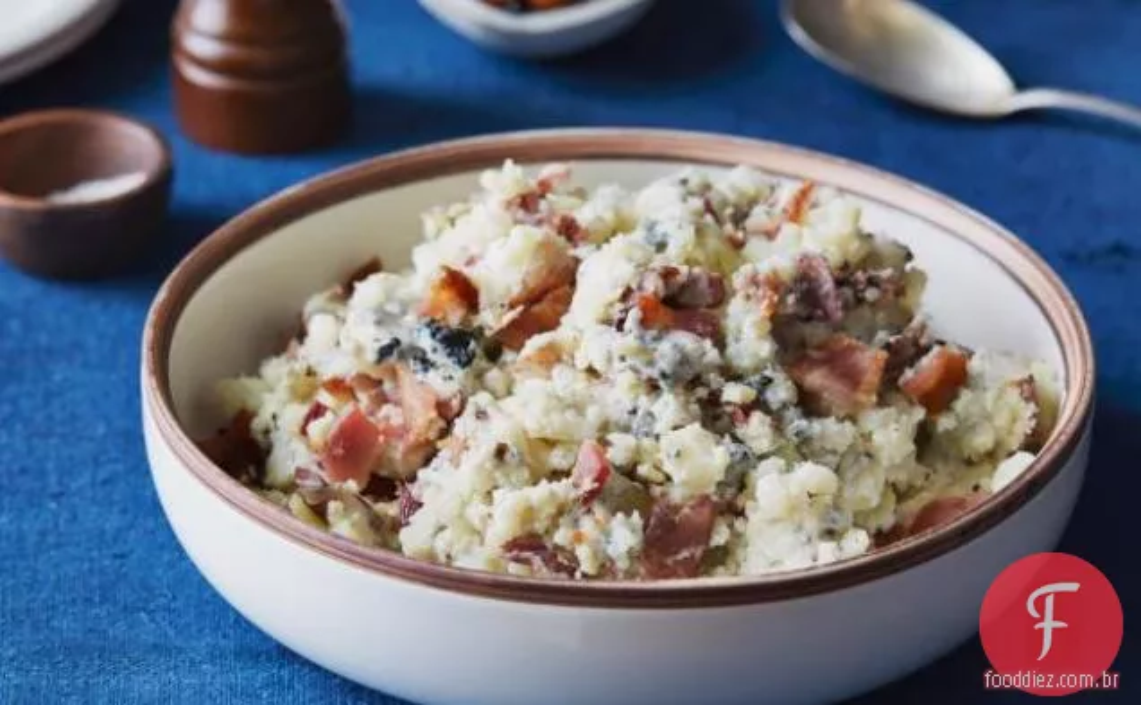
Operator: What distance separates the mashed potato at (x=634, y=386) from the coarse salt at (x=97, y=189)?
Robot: 0.249 meters
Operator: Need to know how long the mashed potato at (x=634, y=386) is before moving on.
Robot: 0.193 meters
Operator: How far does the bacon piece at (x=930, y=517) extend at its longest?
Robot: 0.027 meters
